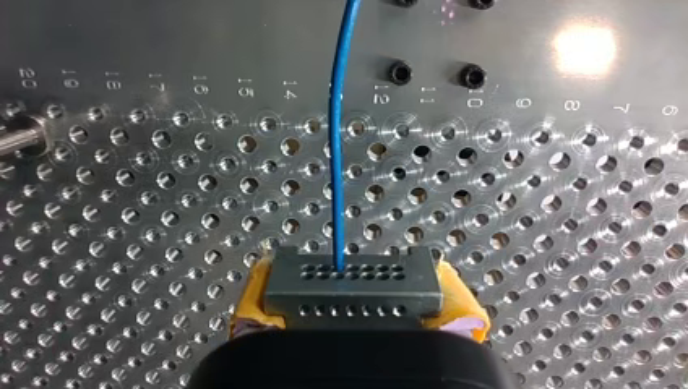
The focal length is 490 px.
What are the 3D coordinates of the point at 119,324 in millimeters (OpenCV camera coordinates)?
(-124, 64, 268)

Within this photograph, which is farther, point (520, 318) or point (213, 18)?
point (520, 318)

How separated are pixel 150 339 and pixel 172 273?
1.82 inches

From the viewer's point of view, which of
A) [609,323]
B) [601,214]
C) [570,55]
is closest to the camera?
[570,55]

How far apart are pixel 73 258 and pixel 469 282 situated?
0.667 ft

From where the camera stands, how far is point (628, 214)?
0.223 metres

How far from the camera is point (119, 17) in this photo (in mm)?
209

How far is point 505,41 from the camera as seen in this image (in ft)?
0.656

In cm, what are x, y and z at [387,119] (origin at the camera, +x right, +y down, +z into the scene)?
(1.8, -3.9, 21.5)

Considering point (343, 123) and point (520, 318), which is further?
point (520, 318)

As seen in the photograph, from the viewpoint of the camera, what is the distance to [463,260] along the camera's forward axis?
238mm

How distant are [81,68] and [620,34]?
0.228 m

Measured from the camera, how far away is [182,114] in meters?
0.223

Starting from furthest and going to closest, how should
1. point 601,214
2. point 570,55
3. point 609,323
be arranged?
point 609,323
point 601,214
point 570,55

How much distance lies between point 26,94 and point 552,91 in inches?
9.20

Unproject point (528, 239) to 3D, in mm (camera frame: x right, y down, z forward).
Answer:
(86, 15, 231)

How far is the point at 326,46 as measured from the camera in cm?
20.6

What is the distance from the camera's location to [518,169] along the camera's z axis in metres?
0.219

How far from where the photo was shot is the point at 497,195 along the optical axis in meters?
0.224

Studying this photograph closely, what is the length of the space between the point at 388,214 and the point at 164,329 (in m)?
0.139

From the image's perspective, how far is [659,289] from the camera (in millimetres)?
238

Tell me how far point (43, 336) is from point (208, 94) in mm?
175

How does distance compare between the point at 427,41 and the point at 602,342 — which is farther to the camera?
the point at 602,342
